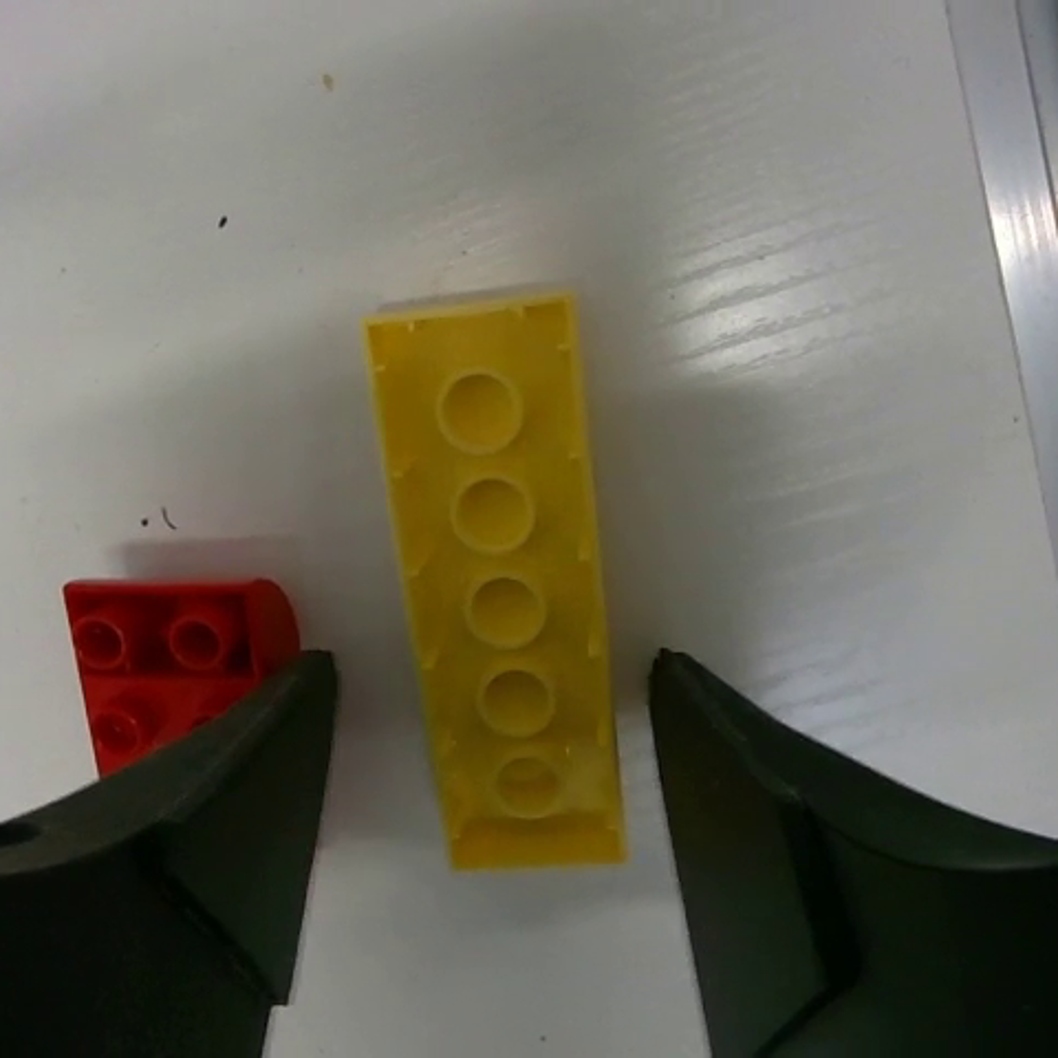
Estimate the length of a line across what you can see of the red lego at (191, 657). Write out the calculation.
Actual size ≈ 3.6 cm
Edges: (80, 680), (298, 636)
Size in pixels = √((298 - 80)² + (680 - 636)²) = 222 px
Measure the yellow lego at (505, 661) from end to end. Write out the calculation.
Actual size ≈ 9.3 cm
Edges: (468, 304), (526, 865)
Size in pixels = √((526 - 468)² + (865 - 304)²) = 564 px
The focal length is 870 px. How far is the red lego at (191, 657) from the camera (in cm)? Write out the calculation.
Distance = focal length × actual size / size in pixels = 870 × 3.6 / 222 = 14.1 cm
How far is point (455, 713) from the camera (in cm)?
14.3
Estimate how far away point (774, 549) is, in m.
0.144
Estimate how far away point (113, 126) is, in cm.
13.3
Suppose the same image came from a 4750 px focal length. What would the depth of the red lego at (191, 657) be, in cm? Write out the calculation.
Distance = focal length × actual size / size in pixels = 4750 × 3.6 / 222 = 77.0 cm
